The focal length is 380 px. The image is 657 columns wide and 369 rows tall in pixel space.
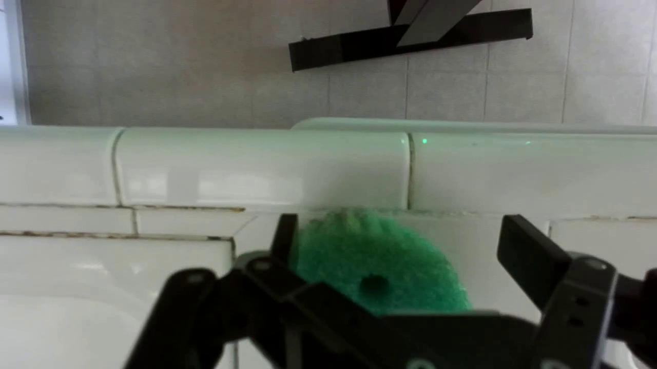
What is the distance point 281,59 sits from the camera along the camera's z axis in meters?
1.10

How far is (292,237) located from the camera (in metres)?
0.14

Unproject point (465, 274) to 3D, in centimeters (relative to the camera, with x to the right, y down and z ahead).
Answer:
(7.3, 4.8, 20.3)

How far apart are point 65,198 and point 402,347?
0.21m

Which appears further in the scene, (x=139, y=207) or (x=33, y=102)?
(x=33, y=102)

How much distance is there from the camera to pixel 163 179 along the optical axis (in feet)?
0.66

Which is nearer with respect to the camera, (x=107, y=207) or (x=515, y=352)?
(x=515, y=352)

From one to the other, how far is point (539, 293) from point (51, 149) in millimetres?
241

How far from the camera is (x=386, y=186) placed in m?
0.20

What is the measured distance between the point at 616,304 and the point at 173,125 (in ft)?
3.96

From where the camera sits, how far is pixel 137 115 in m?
1.16

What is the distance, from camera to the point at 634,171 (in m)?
0.19

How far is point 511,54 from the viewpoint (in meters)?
1.06

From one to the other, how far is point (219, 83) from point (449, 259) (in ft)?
3.48

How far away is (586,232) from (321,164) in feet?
0.47

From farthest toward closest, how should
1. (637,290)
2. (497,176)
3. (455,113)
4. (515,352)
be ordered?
(455,113)
(497,176)
(637,290)
(515,352)

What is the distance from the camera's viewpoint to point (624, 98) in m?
1.06

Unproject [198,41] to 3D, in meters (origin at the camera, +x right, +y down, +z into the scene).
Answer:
(-0.387, -0.423, 1.109)

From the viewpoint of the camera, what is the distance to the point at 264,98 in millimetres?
1122

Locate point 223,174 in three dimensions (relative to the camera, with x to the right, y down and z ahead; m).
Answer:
(-0.057, -0.006, 0.200)

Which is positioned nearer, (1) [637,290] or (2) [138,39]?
(1) [637,290]

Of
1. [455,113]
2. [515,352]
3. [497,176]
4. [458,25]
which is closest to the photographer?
[515,352]

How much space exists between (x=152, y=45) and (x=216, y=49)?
0.19 m
